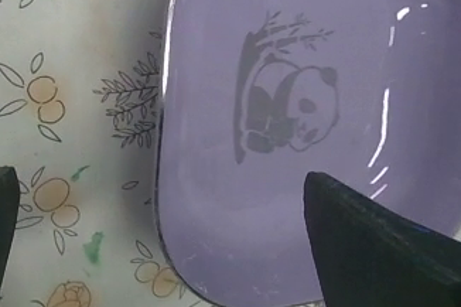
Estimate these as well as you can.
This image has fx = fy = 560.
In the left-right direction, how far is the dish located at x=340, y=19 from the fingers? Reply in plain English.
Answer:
Taken left-right from the claw, the dish located at x=340, y=19 is located 7 cm to the right.
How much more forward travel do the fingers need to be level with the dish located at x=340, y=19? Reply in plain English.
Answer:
Only counting the approach direction, the dish located at x=340, y=19 is forward of the fingertip plane by 9 cm.
